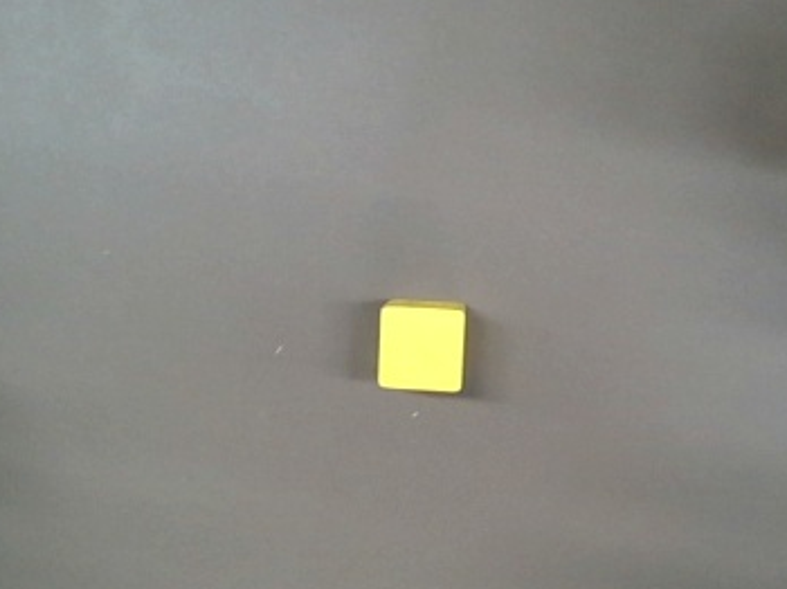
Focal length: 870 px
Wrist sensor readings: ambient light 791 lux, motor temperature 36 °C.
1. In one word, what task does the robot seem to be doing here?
Picking
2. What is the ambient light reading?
791 lux
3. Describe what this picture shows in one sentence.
A single yellow square block with rounded corners sits on a plain grey surface with a few tiny pale specks around it.
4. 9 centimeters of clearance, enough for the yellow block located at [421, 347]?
yes
